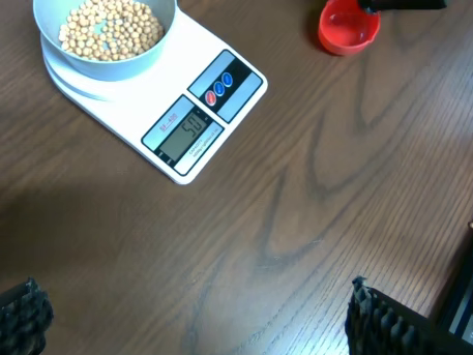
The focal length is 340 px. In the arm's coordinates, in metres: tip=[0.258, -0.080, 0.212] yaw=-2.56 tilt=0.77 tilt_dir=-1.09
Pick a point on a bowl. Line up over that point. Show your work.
Bowl: pixel (119, 66)
Going straight down, the gripper lands at: (176, 297)
Offset right in the image ≈ -0.056 m
Offset up in the image ≈ 0.188 m
Image right, in the arm's axes = (cos(yaw), sin(yaw)) = (cos(-2.56), sin(-2.56)) = (-0.836, -0.549)
Image up, in the arm's axes = (-sin(yaw), cos(yaw)) = (0.549, -0.836)
Move = offset right × image right + offset up × image up = -0.056 × (-0.836, -0.549) + 0.188 × (0.549, -0.836) = (0.150, -0.126) m
Target = tip + move = (0.258, -0.080) + (0.150, -0.126) = (0.408, -0.206) m
Length of the move = √(0.150² + (-0.126)²) = 0.196 m
Lined up already (within 0.02 m)? 0.196 ≥ 0.02, so no
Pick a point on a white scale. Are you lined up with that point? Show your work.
White scale: pixel (153, 108)
Going straight down, the gripper lands at: (176, 297)
Offset right in the image ≈ -0.028 m
Offset up in the image ≈ 0.178 m
Image right, in the arm's axes = (cos(yaw), sin(yaw)) = (cos(-2.56), sin(-2.56)) = (-0.836, -0.549)
Image up, in the arm's axes = (-sin(yaw), cos(yaw)) = (0.549, -0.836)
Move = offset right × image right + offset up × image up = -0.028 × (-0.836, -0.549) + 0.178 × (0.549, -0.836) = (0.121, -0.133) m
Target = tip + move = (0.258, -0.080) + (0.121, -0.133) = (0.379, -0.213) m
Length of the move = √(0.121² + (-0.133)²) = 0.180 m
Lined up (within 0.02 m)? 0.180 ≥ 0.02, so no
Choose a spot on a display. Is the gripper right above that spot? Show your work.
Display: pixel (179, 141)
Going straight down, the gripper lands at: (176, 297)
Offset right in the image ≈ -0.001 m
Offset up in the image ≈ 0.146 m
Image right, in the arm's axes = (cos(yaw), sin(yaw)) = (cos(-2.56), sin(-2.56)) = (-0.836, -0.549)
Image up, in the arm's axes = (-sin(yaw), cos(yaw)) = (0.549, -0.836)
Move = offset right × image right + offset up × image up = -0.001 × (-0.836, -0.549) + 0.146 × (0.549, -0.836) = (0.081, -0.122) m
Target = tip + move = (0.258, -0.080) + (0.081, -0.122) = (0.339, -0.202) m
Length of the move = √(0.081² + (-0.122)²) = 0.146 m
Lined up (within 0.02 m)? 0.146 ≥ 0.02, so no
